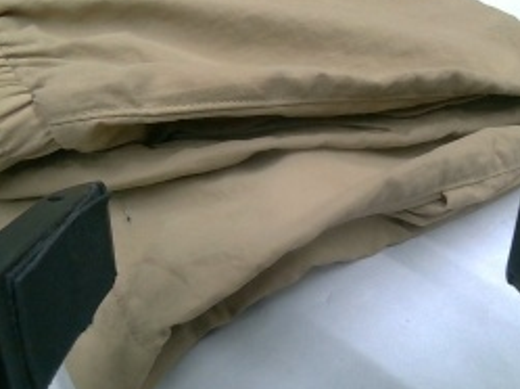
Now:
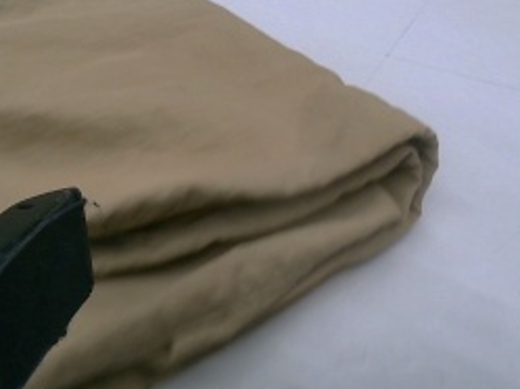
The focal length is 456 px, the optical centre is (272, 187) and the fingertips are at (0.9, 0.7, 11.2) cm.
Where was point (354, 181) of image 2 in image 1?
out of view
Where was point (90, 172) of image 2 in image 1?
[299, 66]
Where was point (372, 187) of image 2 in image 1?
out of view
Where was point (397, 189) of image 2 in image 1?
out of view
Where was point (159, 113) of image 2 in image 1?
[358, 24]
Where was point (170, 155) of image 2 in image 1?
[372, 58]
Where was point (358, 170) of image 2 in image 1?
out of view
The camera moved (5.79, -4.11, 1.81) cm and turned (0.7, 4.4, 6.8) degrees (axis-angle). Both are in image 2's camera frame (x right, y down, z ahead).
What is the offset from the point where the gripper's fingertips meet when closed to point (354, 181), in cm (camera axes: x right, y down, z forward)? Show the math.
Same point in image 1: out of view, so can't triangulate
Depth ≈ 15.6 cm
Right of the camera = (x - centre x) * depth / focal length = (354 - 272) * 15.6 / 456 = 2.8 cm
Down from the camera = (y - centre y) * depth / focal length = (181 - 187) * 15.6 / 456 = -0.2 cm
From the fingertips = (right, down, depth) - fingertips = (2.8, -0.2, 15.6) - (0.9, 0.7, 11.2) = (1.9, -0.9, 4.4) cm
Between the fingers? no
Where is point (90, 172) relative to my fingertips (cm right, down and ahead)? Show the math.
Same point in image 1: (299, 66)
Lens distortion: small
Without the rotation = (299, 66) rotated by (-0.7, -4.4, -6.8) degrees = (250, 72)
Shift in x = 250 - 90 = 160 px
Pixels from centre = 250 - 272 = -22 px
Depth = (focal length * move right - pixels from centre * move ahead) / shift = (456 * 5.79 - (-22) * 1.81) / 160 = (2640.24 - (-39.82)) / 160 = 2680.06 / 160 = 16.8 cm
Right of the camera = (x - centre x) * depth / focal length = (90 - 272) * 16.8 / 456 = -6.7 cm
Down from the camera = (y - centre y) * depth / focal length = (172 - 187) * 16.8 / 456 = -0.6 cm
From the fingertips = (right, down, depth) - fingertips = (-6.7, -0.6, 16.8) - (0.9, 0.7, 11.2) = (-7.6, -1.3, 5.6) cm
Between the fingers? no
